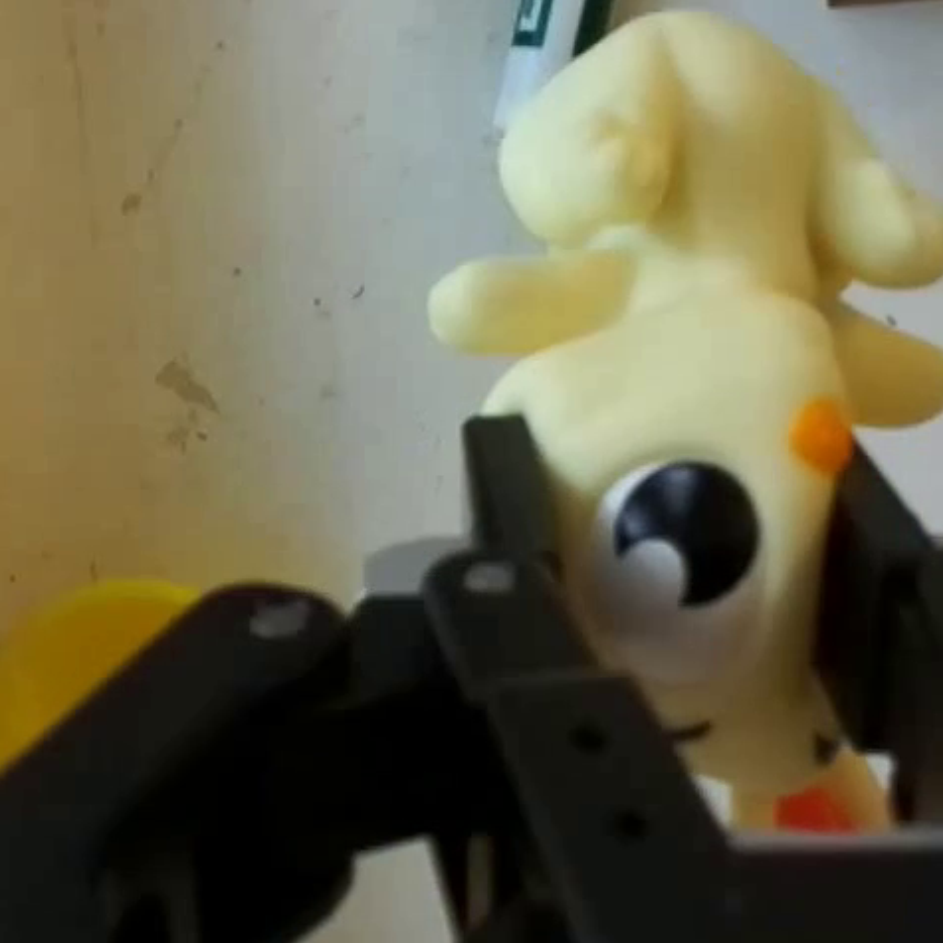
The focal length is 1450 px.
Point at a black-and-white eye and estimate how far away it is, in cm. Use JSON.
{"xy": [678, 527], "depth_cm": 14.5}
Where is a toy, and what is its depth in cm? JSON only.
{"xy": [704, 191], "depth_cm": 16.3}
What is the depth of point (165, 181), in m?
0.316
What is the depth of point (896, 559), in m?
0.134
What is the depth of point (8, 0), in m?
0.322
